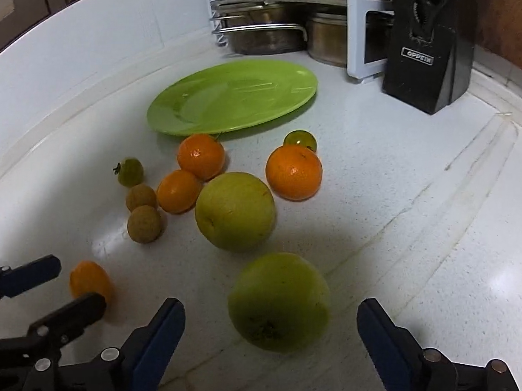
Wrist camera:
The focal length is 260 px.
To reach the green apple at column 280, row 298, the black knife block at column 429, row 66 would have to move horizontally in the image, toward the left.
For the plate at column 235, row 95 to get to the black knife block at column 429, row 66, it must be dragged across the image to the right.
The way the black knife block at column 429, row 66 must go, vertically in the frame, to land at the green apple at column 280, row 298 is down.
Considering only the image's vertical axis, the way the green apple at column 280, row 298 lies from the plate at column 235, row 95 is down.
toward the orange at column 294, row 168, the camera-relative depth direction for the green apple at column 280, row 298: farther
